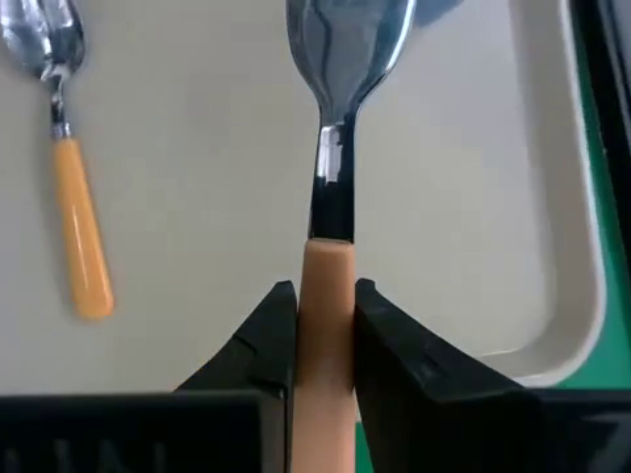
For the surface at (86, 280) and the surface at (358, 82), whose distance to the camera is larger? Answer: surface at (86, 280)
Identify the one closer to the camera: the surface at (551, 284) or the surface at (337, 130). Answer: surface at (337, 130)
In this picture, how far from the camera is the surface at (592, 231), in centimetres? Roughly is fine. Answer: 31
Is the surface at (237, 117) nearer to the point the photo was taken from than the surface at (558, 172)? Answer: Yes
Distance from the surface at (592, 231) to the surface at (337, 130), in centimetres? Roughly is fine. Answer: 29
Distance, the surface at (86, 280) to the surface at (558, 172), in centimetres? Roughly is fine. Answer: 32
